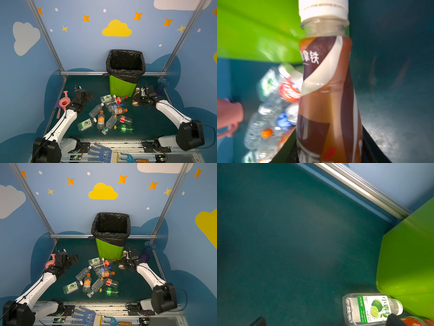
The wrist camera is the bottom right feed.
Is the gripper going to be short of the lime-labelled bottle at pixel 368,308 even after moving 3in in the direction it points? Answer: yep
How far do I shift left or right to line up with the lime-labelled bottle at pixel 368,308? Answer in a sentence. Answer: Measured sideways from the fingers, the position of the lime-labelled bottle at pixel 368,308 is 0.100m right.
